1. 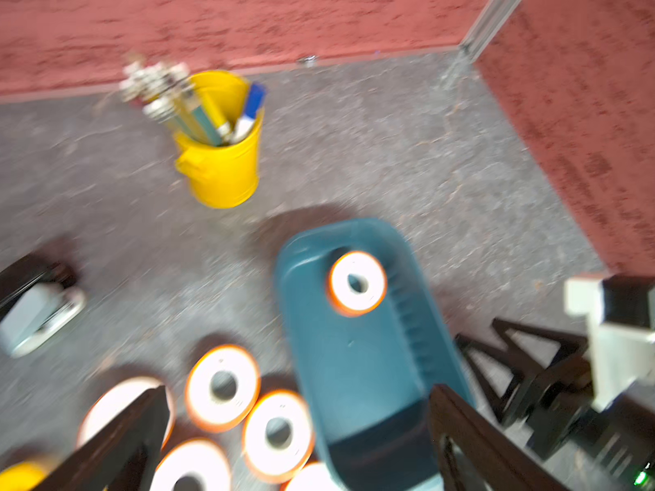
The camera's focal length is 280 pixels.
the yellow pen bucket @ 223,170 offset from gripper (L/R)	77 millimetres left
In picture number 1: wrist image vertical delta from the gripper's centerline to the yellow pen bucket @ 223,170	20 millimetres up
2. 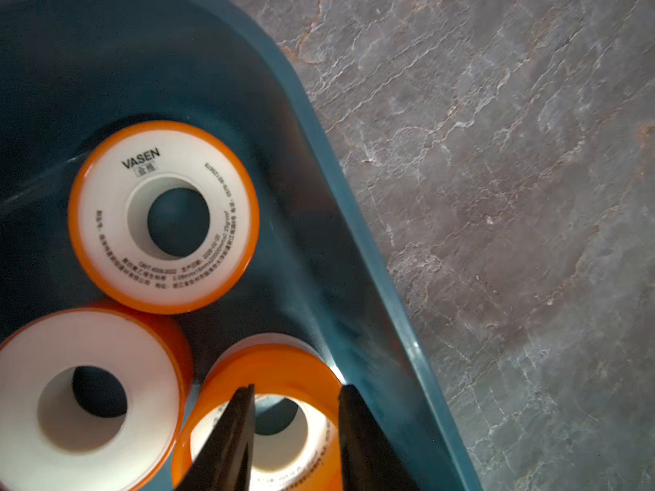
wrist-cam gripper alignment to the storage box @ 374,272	23 millimetres right, then 45 millimetres up
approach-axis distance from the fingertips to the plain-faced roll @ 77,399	18 millimetres
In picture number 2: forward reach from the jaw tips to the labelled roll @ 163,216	57 millimetres
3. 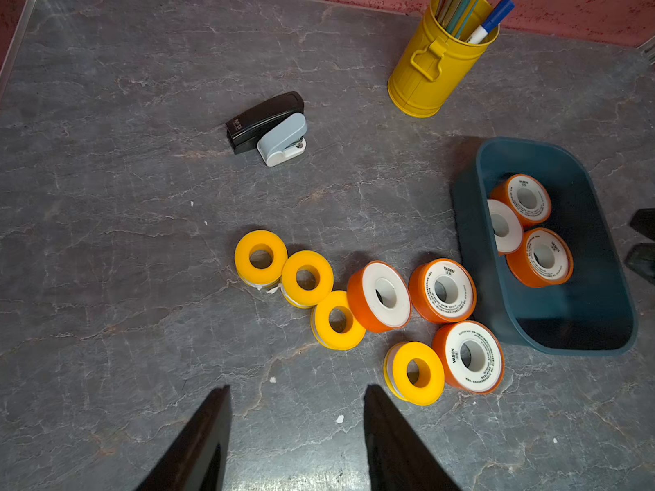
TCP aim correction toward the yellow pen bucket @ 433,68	178 millimetres right, then 116 millimetres up
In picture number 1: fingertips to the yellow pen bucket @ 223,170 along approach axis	232 millimetres
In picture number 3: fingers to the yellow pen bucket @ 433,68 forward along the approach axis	349 millimetres
